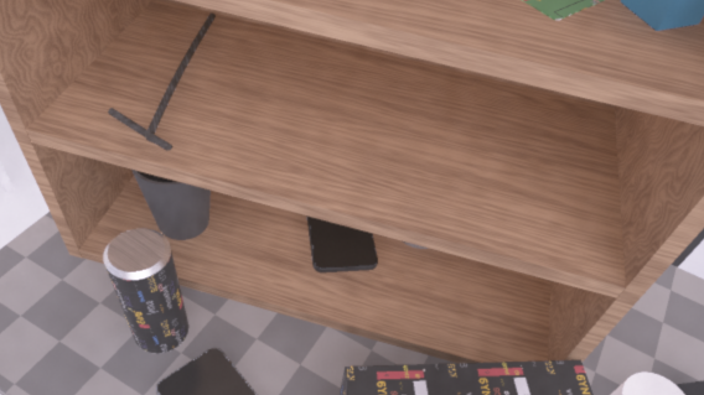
Measured in 3D, the distance from the can at <148, 289> to the spot at <94, 362> is 132 millimeters.
The segment joining the spot at <35, 172> and the spot at <492, 276> has a length of 473 millimeters.
From the look of it, the can at <148, 289> is 465 millimeters from the camera.
The distance between the lens and the spot at <439, 353> is 568 millimeters.
The spot at <521, 353> and the spot at <352, 331> sit about 173 millimeters from each other.
Comparing the spot at <492, 276> with the spot at <35, 172>, the nearer to the camera is the spot at <35, 172>.
Measured point to point, the spot at <439, 353> and the spot at <441, 346> are 8 millimeters apart.
Seen from the camera, the spot at <352, 331> lies at a depth of 580 millimeters.
